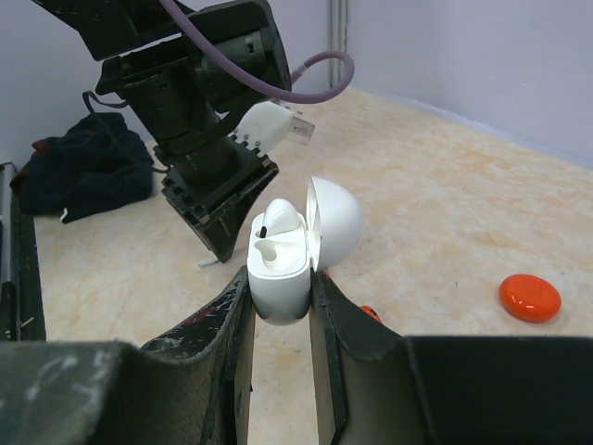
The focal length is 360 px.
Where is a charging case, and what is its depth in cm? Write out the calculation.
Position in the image: (281, 260)
Endpoints: (254, 302), (339, 185)
Span in the image = sqrt((339 - 254)^2 + (302 - 185)^2) = 145 px
Actual span ≈ 4.8 cm
Depth = focal length * actual span / span in the image = 360 * 4.8 / 145 = 11.9 cm
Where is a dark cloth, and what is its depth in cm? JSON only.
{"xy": [77, 171], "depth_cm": 51.4}
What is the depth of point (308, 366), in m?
0.301
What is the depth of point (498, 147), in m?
0.592
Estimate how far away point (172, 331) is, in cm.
8.5
